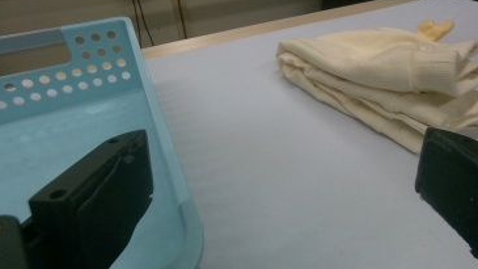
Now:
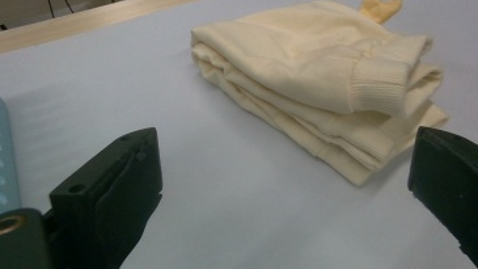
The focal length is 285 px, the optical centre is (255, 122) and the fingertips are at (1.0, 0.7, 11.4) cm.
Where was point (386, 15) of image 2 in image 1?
[440, 34]
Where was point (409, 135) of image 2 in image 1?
[462, 117]
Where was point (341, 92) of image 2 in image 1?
[403, 71]
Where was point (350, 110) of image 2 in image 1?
[410, 87]
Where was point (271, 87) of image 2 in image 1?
[344, 75]
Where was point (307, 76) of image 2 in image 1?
[375, 63]
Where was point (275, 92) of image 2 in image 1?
[347, 81]
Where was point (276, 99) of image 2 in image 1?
[348, 86]
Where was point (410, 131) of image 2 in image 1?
[463, 114]
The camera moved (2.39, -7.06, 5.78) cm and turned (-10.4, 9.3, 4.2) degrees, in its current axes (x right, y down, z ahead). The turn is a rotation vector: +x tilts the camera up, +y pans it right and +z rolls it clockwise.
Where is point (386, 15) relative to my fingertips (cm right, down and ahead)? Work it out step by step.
In image 1: (440, 34)
Lens distortion: small
With the camera's turn undone = (440, 34) rotated by (10.4, -9.3, -4.2) degrees = (383, -28)
Disparity in y = -28 − 15 = -43 px
Pixels from centre = -28 − 122 = -150 px
Depth = (focal length × move down − pixels from centre × move ahead) ÷ disparity = (285 × (-7.06) − (-150) × 5.78) ÷ (-43) = (-2012.1 − (-867)) ÷ (-43) = -1145.1 ÷ (-43) = 26.6 cm
Right of the camera = (x − centre x) × depth ÷ focal length = (386 − 255) × 26.6 ÷ 285 = 12.2 cm
Down from the camera = (y − centre y) × depth ÷ focal length = (15 − 122) × 26.6 ÷ 285 = -10.0 cm
Offset = (right, down, depth) − fingertips = (12.2, -10.0, 26.6) − (1.0, 0.7, 11.4) = (11.2, -10.7, 15.2) cm
Would closing now pinch that exact spot? no
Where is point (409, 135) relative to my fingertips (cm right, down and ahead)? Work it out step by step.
In image 1: (462, 117)
Lens distortion: small
With the camera's turn undone = (462, 117) rotated by (10.4, -9.3, -4.2) degrees = (399, 55)
Disparity in y = 55 − 135 = -80 px
Pixels from centre = 55 − 122 = -67 px
Depth = (focal length × move down − pixels from centre × move ahead) ÷ disparity = (285 × (-7.06) − (-67) × 5.78) ÷ (-80) = (-2012.1 − (-387.26)) ÷ (-80) = -1624.84 ÷ (-80) = 20.3 cm
Right of the camera = (x − centre x) × depth ÷ focal length = (409 − 255) × 20.3 ÷ 285 = 11.0 cm
Down from the camera = (y − centre y) × depth ÷ focal length = (135 − 122) × 20.3 ÷ 285 = 0.9 cm
Offset = (right, down, depth) − fingertips = (11.0, 0.9, 20.3) − (1.0, 0.7, 11.4) = (10.0, 0.2, 8.9) cm
Would closing now pinch that exact spot? no
